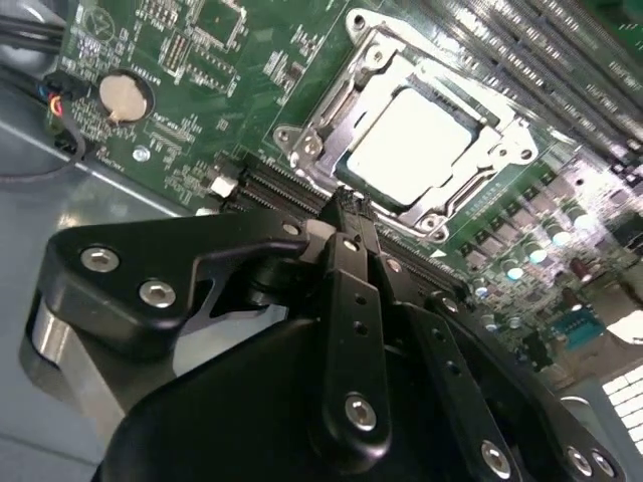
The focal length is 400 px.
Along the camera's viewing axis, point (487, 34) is 15 cm out.
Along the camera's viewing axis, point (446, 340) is 9 cm out.
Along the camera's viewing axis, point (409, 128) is 17 cm out.
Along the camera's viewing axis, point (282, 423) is 6 cm out.
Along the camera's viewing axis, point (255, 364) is 7 cm out.
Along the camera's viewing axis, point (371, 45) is 15 cm out.
